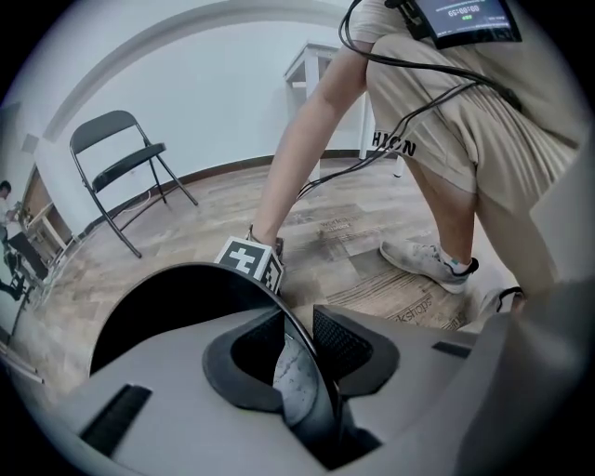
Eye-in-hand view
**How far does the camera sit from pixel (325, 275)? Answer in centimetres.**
The camera is 37.5 cm from pixel (325, 275).

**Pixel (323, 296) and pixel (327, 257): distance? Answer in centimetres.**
Around 12.7 cm, point to point.

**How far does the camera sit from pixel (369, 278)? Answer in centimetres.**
I'd say 36.0 cm.

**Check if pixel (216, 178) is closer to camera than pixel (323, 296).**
no

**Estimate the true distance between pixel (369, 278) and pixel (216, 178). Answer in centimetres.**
Just about 132.2 cm.

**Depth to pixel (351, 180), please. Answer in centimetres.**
I'd say 84.0 cm.

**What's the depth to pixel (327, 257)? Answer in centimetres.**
Close to 42.1 cm.

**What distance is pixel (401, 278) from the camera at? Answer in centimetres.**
Estimated at 35.1 cm.

